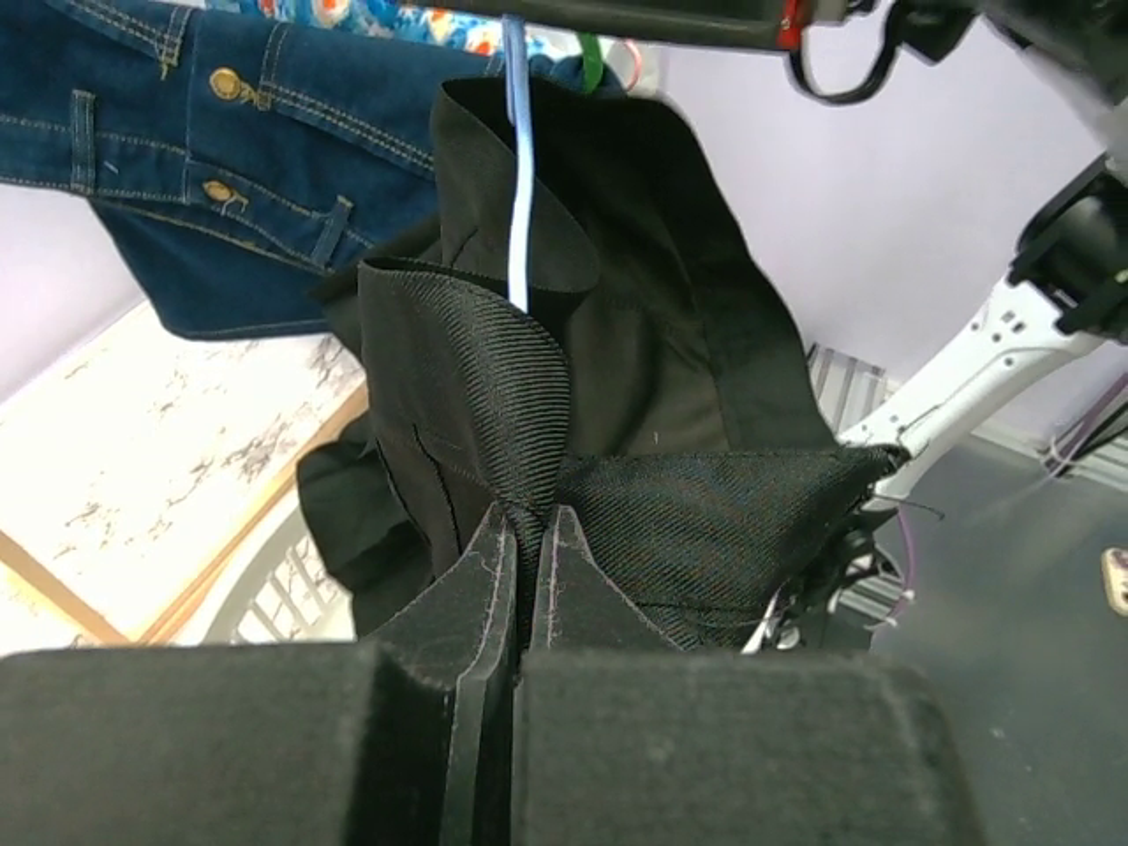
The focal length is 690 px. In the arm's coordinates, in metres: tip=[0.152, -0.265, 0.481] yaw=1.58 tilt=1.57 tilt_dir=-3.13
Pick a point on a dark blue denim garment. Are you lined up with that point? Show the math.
Dark blue denim garment: pixel (244, 150)
Where the gripper would land if lowered vertically: (539, 518)
Gap right in the picture ≈ -0.197 m
Gap up in the picture ≈ 0.351 m
Picture right, in the arm's axes = (cos(yaw), sin(yaw)) = (cos(1.58), sin(1.58)) = (-0.009, 1.000)
Picture up, in the arm's axes = (-sin(yaw), cos(yaw)) = (-1.000, -0.009)
Move = gap right · picture right + gap up · picture up = -0.197 · (-0.009, 1.000) + 0.351 · (-1.000, -0.009) = (-0.349, -0.200) m
Target = tip + move = (0.152, -0.265) + (-0.349, -0.200) = (-0.197, -0.465) m
Distance to move = √((-0.349)² + (-0.200)²) = 0.402 m
Lined up (within 0.02 m)? 0.402 ≥ 0.02, so no
